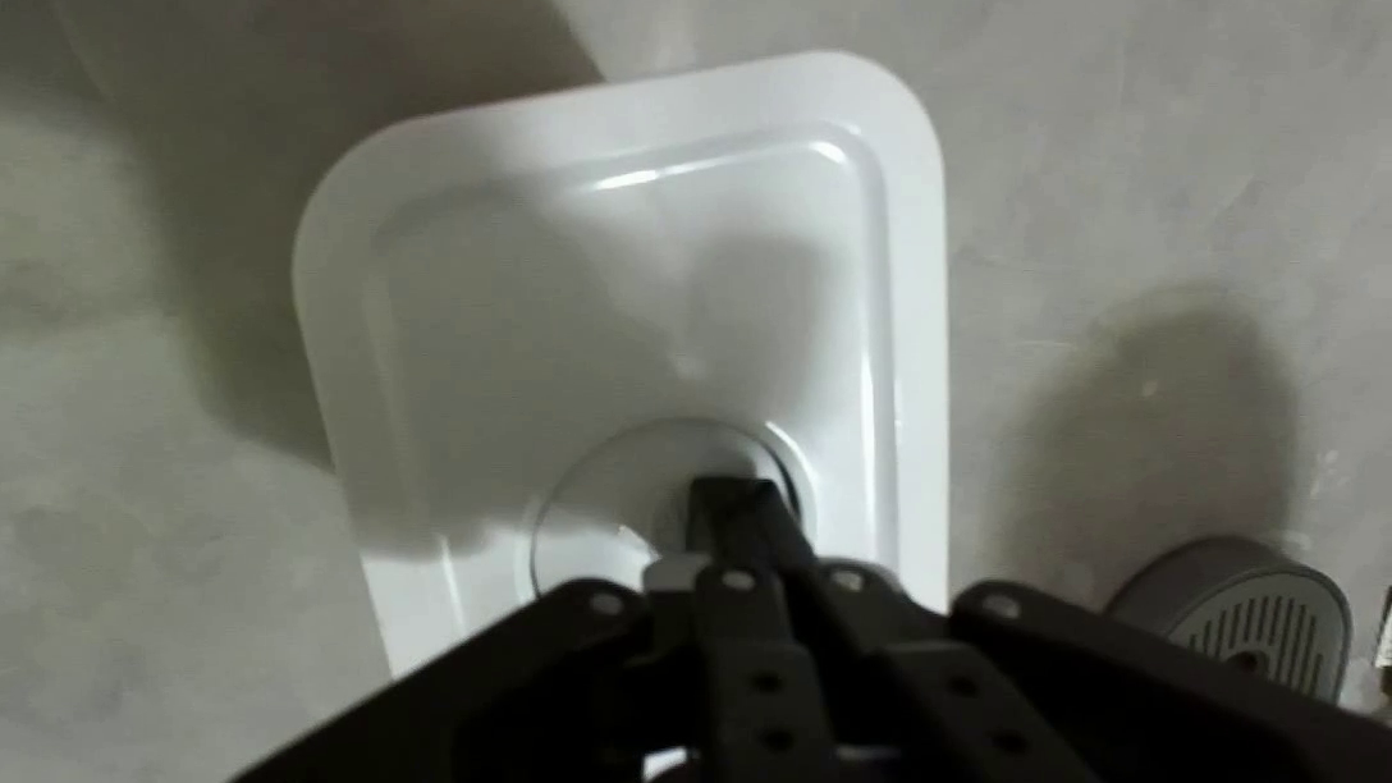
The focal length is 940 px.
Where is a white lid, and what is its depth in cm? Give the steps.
Position in the image: (609, 260)
Edges: (318, 397), (944, 323)
Size in pixels = sqrt((944 - 318)^2 + (397 - 323)^2) = 630 px
Actual size ≈ 10.6 cm
Distance = focal length * actual size / size in pixels = 940 * 10.6 / 630 = 15.8 cm
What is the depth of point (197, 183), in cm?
27.8
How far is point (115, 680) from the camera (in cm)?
33.3
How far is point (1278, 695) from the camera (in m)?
0.10
